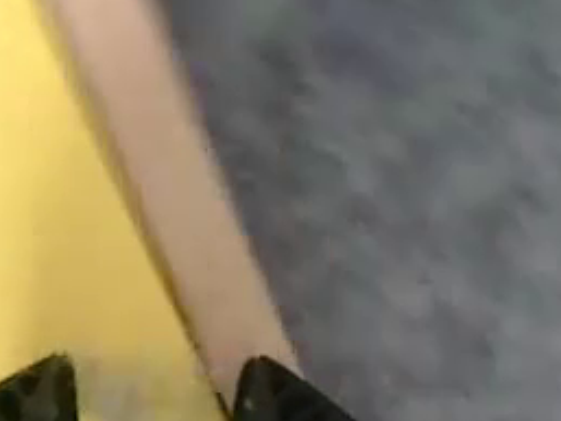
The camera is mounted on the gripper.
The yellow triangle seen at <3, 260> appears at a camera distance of 0.128 m.
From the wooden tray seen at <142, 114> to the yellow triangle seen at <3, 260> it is 0.027 m.
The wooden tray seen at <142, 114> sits 0.125 m from the camera.
